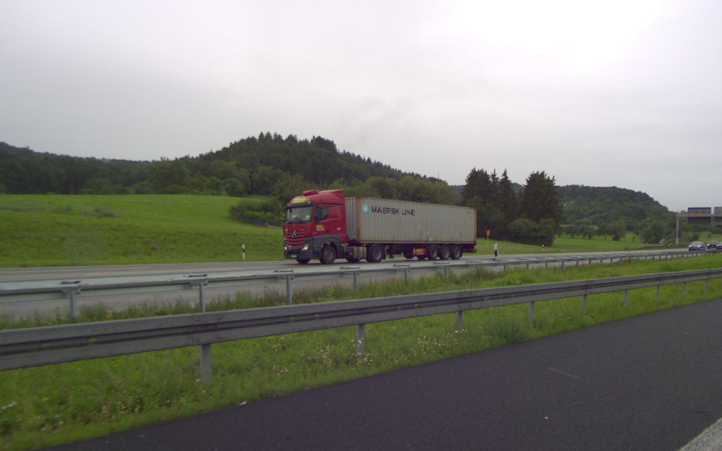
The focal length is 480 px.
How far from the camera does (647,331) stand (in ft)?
26.2

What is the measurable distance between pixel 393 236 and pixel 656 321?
20.8 metres

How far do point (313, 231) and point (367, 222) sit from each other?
3886mm

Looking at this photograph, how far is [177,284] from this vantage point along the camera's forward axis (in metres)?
8.91

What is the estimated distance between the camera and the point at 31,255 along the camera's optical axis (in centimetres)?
2509

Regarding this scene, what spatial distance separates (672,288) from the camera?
14929 mm

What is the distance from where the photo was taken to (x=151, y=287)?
8.58 meters

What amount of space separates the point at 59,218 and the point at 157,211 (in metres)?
21.2

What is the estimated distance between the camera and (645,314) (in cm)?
985

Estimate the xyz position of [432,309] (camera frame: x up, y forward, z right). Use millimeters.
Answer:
(-1151, 6842, 1022)

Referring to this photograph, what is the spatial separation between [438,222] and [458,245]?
9.20 ft

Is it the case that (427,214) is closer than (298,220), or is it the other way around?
(298,220)

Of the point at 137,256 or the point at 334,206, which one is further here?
the point at 137,256

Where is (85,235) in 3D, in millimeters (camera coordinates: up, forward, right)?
(-577, 28726, -15903)

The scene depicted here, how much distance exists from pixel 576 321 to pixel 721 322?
113 inches

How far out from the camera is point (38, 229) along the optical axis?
27.9 metres

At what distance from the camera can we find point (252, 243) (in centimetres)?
3536

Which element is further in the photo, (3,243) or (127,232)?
(127,232)

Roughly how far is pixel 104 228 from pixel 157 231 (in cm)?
305

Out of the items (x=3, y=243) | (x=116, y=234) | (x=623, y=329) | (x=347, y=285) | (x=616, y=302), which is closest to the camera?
(x=623, y=329)

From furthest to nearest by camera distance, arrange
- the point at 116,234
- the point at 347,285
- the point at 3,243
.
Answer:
the point at 116,234, the point at 3,243, the point at 347,285

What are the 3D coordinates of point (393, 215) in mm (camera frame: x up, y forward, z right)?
(596, 29356, 1981)

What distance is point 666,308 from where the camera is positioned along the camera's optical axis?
11.3 meters
